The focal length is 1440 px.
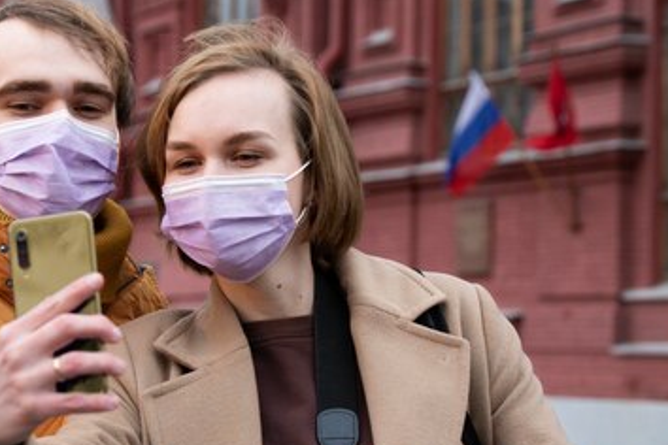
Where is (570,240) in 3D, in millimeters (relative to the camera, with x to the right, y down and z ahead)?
(2065, 159, 12719)

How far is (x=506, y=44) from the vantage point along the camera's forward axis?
545 inches

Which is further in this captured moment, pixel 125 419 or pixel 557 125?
pixel 557 125

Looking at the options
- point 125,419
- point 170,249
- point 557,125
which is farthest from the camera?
point 557,125

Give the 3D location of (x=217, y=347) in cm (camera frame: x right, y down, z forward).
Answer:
(-19, 21, 234)

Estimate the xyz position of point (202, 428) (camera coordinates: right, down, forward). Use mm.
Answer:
(-206, 324, 2246)

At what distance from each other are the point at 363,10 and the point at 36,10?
12515 mm

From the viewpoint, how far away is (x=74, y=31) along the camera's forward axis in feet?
8.18

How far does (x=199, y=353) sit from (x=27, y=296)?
49cm

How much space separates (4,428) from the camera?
1.80 m

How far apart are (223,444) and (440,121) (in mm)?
12255

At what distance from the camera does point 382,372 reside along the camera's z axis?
2.29 metres

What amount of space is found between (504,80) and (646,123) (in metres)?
1.79

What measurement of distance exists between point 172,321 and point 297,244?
0.25 meters

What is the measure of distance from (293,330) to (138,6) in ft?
52.9

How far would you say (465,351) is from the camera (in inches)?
92.2

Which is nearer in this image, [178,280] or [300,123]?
[300,123]

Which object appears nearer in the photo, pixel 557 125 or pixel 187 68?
pixel 187 68

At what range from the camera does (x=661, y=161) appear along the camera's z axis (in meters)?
12.4

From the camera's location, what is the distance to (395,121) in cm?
1440

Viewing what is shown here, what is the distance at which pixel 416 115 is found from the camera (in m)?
14.3

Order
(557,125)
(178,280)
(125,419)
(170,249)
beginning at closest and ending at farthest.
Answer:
(125,419) < (170,249) < (557,125) < (178,280)

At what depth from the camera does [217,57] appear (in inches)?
94.1
